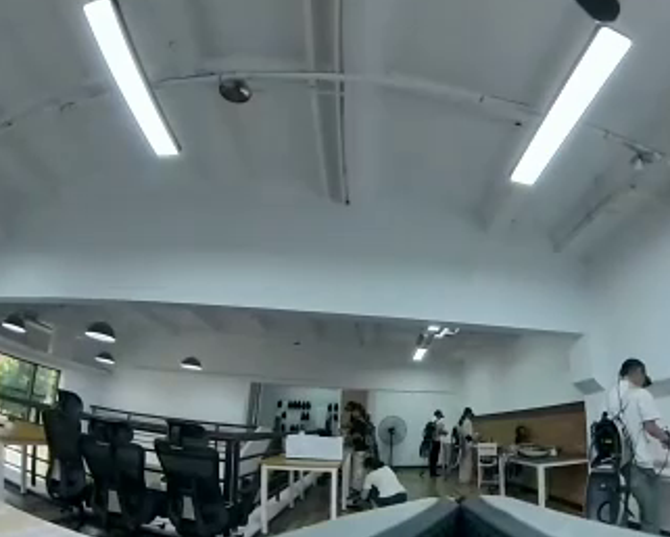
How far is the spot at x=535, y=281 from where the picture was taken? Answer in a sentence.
The depth of the spot at x=535, y=281 is 9.7 ft.
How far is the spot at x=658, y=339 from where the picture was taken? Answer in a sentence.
Relative to the camera, the spot at x=658, y=339 sits at a depth of 5.6 ft.
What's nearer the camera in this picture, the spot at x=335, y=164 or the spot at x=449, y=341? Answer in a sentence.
Of the two, the spot at x=335, y=164 and the spot at x=449, y=341, the one nearest the camera is the spot at x=335, y=164.
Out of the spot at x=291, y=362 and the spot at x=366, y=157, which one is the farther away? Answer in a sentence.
Comparing how far the spot at x=291, y=362 and the spot at x=366, y=157 are from the camera, the farther is the spot at x=291, y=362.
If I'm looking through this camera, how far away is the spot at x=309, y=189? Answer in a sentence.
As far as I can tell, the spot at x=309, y=189 is 12.2 ft from the camera.
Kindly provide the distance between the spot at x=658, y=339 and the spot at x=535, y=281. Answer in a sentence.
The Euclidean distance from the spot at x=658, y=339 to the spot at x=535, y=281 measures 4.7 ft.
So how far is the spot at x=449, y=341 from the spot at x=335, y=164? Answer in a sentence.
Between the spot at x=449, y=341 and the spot at x=335, y=164, the distance is 11.3 ft.
